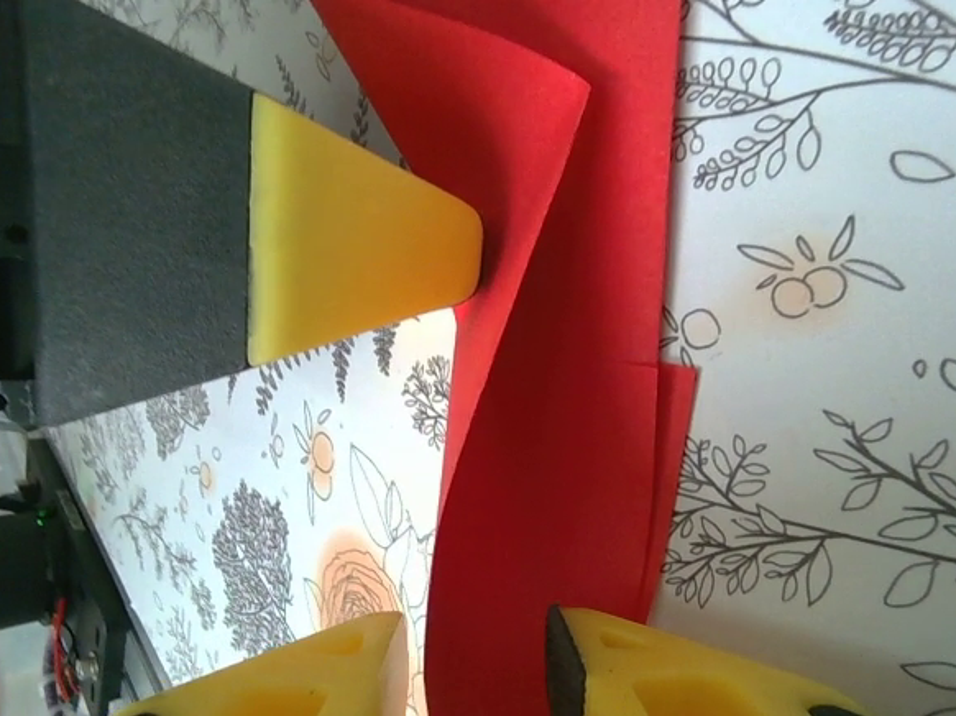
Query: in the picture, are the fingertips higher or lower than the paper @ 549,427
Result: lower
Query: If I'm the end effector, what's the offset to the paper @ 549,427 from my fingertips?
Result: 1.1 cm to the right, 2.3 cm up and 2.1 cm forward
